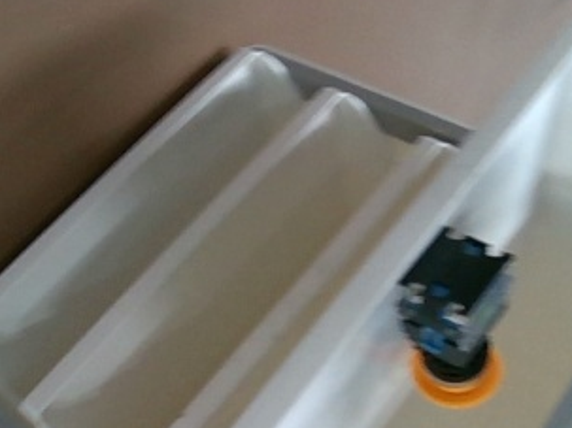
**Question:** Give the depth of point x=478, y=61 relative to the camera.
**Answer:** 0.858 metres

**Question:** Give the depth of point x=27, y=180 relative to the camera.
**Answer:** 0.382 metres

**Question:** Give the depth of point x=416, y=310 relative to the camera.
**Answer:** 0.291 metres

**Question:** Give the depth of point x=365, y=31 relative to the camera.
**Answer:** 0.611 metres

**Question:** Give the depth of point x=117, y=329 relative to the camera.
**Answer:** 0.357 metres

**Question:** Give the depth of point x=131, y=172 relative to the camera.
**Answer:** 0.414 metres

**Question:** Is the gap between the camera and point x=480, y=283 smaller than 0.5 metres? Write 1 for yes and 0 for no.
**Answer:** 1

